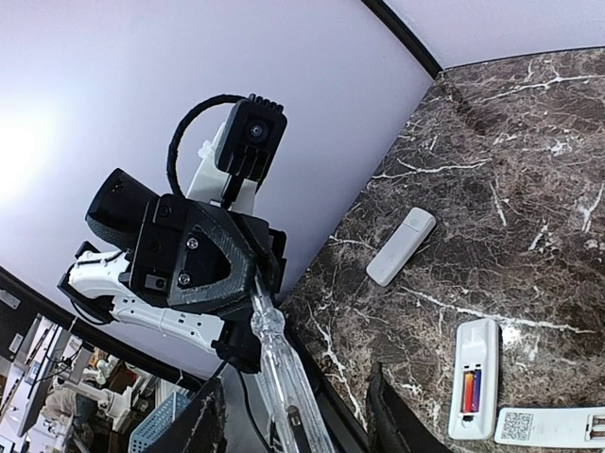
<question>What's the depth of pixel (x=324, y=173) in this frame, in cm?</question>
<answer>71.0 cm</answer>
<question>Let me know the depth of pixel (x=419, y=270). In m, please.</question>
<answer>0.444 m</answer>
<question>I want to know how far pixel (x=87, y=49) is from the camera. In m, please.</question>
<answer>0.485 m</answer>
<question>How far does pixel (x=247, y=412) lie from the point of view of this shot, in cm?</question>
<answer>54.9 cm</answer>
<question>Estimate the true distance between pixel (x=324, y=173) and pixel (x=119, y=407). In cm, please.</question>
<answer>116.3 cm</answer>
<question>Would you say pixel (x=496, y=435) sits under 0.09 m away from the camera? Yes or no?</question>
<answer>no</answer>
